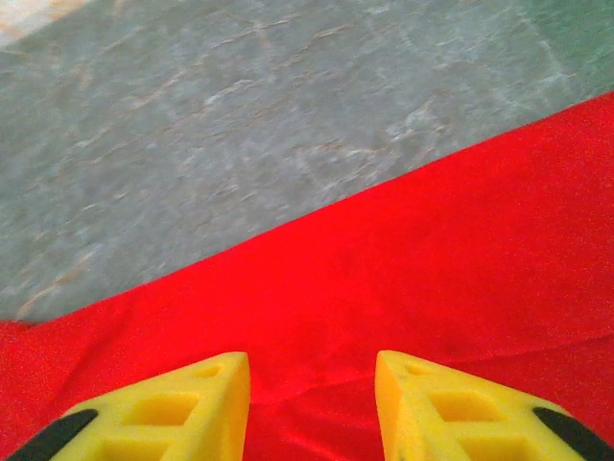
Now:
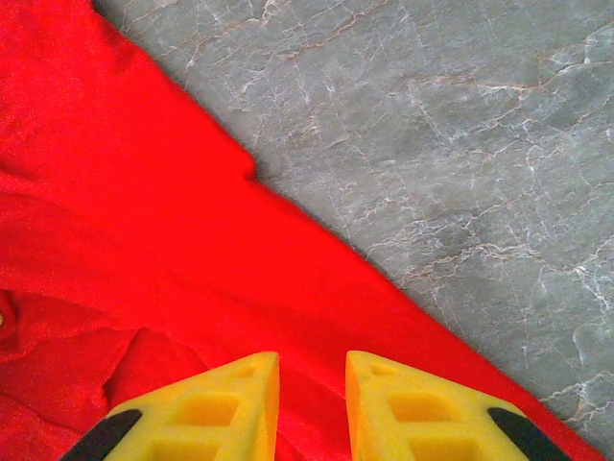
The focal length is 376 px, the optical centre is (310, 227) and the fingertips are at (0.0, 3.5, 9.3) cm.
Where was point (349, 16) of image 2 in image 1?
[259, 109]
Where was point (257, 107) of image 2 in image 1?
[195, 173]
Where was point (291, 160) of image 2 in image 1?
[216, 211]
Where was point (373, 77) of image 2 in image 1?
[274, 148]
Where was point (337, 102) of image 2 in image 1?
[249, 167]
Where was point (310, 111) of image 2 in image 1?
[230, 175]
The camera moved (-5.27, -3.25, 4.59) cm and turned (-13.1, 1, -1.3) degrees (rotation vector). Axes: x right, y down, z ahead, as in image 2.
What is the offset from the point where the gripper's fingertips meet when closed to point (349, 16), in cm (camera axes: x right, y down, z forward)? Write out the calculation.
Match in image 1: (259, 109)
Lens distortion: small
Corrected for the turn = (259, 109) rotated by (13.1, -1, 1.3) degrees = (250, 3)
Parallax in x = 250 − 349 = -99 px
Pixels from centre = 250 − 310 = -60 px
Depth = (focal length × move right − pixels from centre × move ahead) / parallax = (376 × (-5.27) − (-60) × 4.59) / (-99) = (-1981.52 − (-275.4)) / (-99) = -1706.12 / (-99) = 17.2 cm
Right of the camera = (x − centre x) × depth / focal length = (349 − 310) × 17.2 / 376 = 1.8 cm
Down from the camera = (y − centre y) × depth / focal length = (16 − 227) × 17.2 / 376 = -9.7 cm
Offset = (right, down, depth) − fingertips = (1.8, -9.7, 17.2) − (0.0, 3.5, 9.3) = (1.8, -13.2, 7.9) cm
Between the fingers? no
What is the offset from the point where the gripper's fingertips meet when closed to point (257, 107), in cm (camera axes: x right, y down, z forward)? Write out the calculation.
Match in image 1: (195, 173)
Lens distortion: small
Corrected for the turn = (195, 173) rotated by (13.1, -1, 1.3) degrees = (183, 77)
Parallax in x = 183 − 257 = -74 px
Pixels from centre = 183 − 310 = -127 px
Depth = (focal length × move right − pixels from centre × move ahead) / parallax = (376 × (-5.27) − (-127) × 4.59) / (-74) = (-1981.52 − (-582.93)) / (-74) = -1398.59 / (-74) = 18.9 cm
Right of the camera = (x − centre x) × depth / focal length = (257 − 310) × 18.9 / 376 = -2.7 cm
Down from the camera = (y − centre y) × depth / focal length = (107 − 227) × 18.9 / 376 = -6.0 cm
Offset = (right, down, depth) − fingertips = (-2.7, -6.0, 18.9) − (0.0, 3.5, 9.3) = (-2.7, -9.5, 9.6) cm
Between the fingers? no
